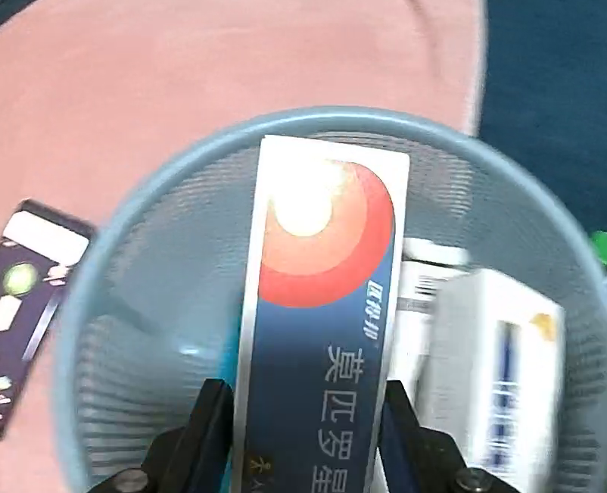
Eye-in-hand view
**20 centimeters — is the box at column 319, row 378 closer than that to the camera? (Y/N)**
Y

**How much distance lies between the box at column 319, row 378 and the pink sheet at column 190, row 22, point to point? Roughly is fine.**
approx 38 centimeters

**Can you measure the surface at column 45, row 475 to the surface at column 358, row 85? Roughly is fine.**
roughly 34 centimeters

